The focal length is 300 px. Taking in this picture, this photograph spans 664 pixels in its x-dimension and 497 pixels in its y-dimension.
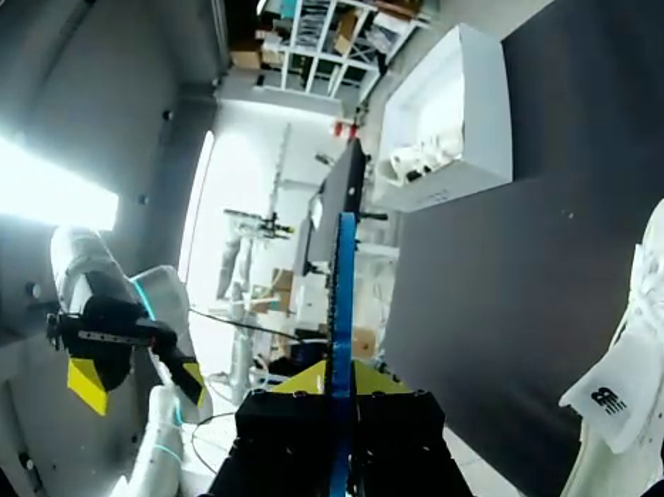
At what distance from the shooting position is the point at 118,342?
23.0 cm

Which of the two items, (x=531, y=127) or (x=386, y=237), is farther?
(x=386, y=237)

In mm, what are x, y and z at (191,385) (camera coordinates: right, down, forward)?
(-121, 116, 219)

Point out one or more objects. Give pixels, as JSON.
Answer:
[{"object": "shoe", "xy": [639, 362]}, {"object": "insole", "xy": [340, 348]}]

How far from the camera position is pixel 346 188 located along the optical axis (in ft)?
5.254

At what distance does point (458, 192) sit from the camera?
496 mm

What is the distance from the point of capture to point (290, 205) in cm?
436.6

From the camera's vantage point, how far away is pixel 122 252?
3.616m

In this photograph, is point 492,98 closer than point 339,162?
Yes

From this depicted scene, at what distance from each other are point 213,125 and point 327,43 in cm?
236.2

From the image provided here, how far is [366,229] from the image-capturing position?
3.281m

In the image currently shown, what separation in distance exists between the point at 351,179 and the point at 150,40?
12.163ft

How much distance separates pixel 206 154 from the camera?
450.2 centimetres

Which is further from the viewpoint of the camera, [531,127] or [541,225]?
[531,127]

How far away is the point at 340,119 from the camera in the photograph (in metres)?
4.771

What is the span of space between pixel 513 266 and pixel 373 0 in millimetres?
3260

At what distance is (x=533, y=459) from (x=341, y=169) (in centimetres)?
175.8

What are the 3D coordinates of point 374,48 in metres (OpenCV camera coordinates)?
(0.556, -2.738, 3.440)
